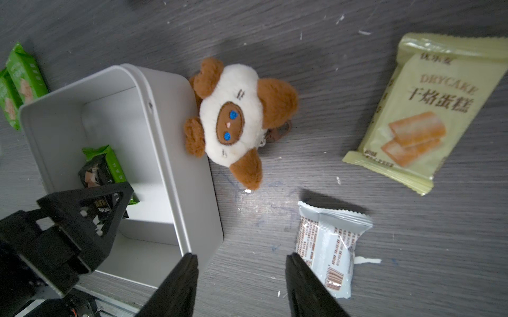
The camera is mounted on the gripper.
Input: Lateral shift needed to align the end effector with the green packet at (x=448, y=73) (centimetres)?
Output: Right 11.1 centimetres
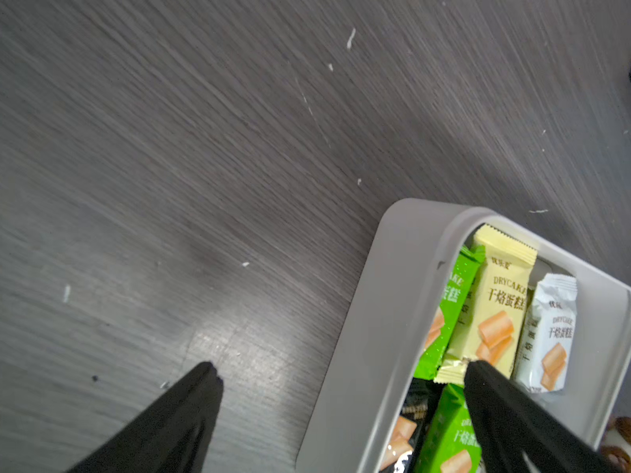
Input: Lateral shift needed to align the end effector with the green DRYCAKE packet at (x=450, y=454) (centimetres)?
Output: Right 6.8 centimetres
